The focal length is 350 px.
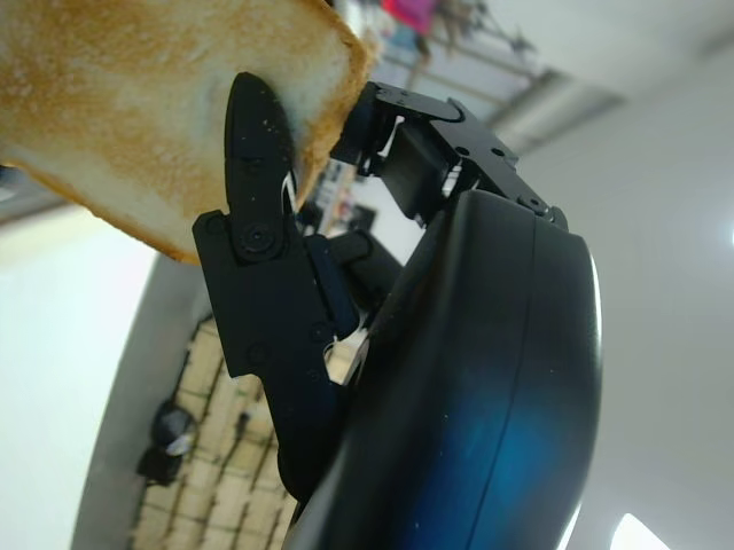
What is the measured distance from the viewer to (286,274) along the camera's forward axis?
0.244 ft

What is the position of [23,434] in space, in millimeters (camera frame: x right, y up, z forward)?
(-411, -202, 412)

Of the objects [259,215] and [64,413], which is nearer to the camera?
[259,215]

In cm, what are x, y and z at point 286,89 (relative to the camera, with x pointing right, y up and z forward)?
(-2.0, 5.0, 9.6)

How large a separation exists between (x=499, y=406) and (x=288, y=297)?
0.144ft

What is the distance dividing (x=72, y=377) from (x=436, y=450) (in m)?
0.608

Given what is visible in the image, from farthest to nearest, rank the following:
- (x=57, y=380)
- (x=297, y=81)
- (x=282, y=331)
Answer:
(x=57, y=380), (x=297, y=81), (x=282, y=331)

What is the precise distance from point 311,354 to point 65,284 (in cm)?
44.2

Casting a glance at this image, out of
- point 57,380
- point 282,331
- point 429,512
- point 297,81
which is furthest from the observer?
point 57,380

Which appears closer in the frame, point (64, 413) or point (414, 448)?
point (414, 448)

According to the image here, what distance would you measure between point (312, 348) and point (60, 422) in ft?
2.067

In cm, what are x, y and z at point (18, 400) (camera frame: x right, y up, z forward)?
(-38.4, -14.7, 38.1)

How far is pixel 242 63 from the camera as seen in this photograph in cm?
9.6

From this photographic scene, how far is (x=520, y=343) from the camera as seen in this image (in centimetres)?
5.7

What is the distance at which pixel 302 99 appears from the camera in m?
0.097

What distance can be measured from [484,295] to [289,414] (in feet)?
0.141

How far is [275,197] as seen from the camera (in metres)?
0.079

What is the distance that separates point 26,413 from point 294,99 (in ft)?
1.757

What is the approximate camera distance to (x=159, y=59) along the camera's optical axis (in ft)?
0.312

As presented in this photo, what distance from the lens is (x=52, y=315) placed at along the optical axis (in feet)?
1.249

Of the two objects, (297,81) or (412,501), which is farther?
(297,81)

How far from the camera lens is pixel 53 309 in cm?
37.9

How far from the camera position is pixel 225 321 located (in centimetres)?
7.1
